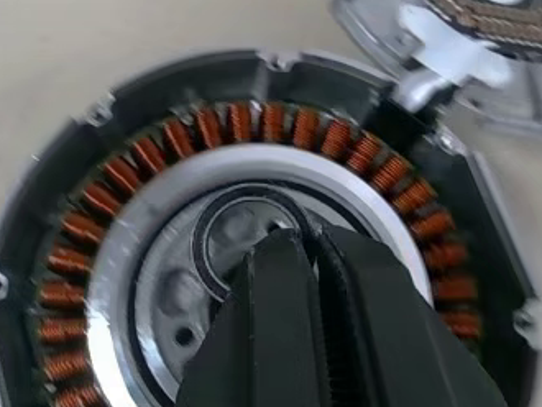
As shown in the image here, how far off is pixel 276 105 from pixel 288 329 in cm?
6.5

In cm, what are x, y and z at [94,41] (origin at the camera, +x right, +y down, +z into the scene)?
(-4.1, -3.7, 14.5)

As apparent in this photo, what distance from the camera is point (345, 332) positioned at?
7.3 cm

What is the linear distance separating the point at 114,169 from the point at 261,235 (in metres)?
0.030

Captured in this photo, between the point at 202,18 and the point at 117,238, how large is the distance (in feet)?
0.203

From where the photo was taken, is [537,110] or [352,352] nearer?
[352,352]

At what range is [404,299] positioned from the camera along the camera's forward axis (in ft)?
0.247

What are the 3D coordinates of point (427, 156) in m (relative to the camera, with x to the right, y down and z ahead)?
(0.030, -0.009, 0.126)

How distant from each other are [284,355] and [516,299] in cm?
6.4

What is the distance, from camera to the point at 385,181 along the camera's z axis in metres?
0.125

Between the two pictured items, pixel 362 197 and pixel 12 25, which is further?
pixel 12 25

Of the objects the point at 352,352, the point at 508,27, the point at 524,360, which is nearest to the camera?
the point at 352,352

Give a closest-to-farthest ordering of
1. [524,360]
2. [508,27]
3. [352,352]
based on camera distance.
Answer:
[352,352] < [524,360] < [508,27]

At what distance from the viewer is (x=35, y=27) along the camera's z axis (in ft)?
0.475

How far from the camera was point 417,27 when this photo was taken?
4.98 inches

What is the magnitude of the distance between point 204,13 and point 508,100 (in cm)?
7.0

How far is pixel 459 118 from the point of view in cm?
12.2

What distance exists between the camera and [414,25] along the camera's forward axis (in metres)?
0.127

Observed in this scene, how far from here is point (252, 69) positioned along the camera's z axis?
124 mm

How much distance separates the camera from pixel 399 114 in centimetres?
12.4

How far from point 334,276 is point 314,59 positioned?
55 millimetres

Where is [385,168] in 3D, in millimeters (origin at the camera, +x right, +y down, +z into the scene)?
(22, -7, 126)
